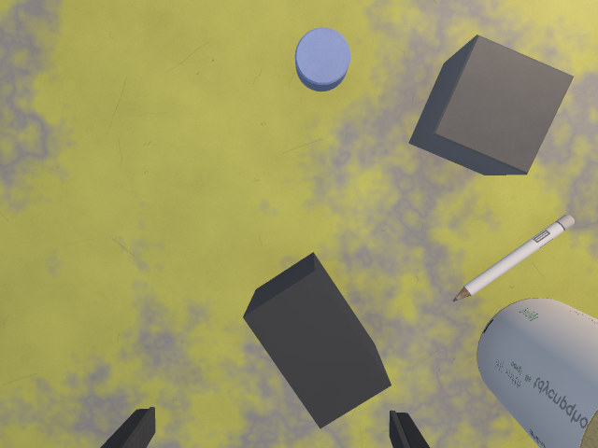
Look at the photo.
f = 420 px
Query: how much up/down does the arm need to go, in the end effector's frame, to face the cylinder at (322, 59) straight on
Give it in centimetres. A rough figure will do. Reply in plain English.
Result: Moving 15 cm up aligns it.
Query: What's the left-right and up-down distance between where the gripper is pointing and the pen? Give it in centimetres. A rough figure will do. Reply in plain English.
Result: 14 cm to the right and 3 cm up in the end effector's frame.
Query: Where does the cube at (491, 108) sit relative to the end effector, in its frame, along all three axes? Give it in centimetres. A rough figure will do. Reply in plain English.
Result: 10 cm to the right, 11 cm up and 8 cm forward from the fingertips.
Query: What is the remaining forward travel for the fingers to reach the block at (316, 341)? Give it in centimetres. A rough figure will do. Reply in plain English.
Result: Approx. 8 cm.
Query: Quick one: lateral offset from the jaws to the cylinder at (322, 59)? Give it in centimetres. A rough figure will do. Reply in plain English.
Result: For the cylinder at (322, 59): 2 cm to the right.
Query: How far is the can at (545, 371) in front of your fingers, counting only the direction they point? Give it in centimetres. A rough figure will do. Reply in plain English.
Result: Around 7 cm to go.
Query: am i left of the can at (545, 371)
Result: Yep.
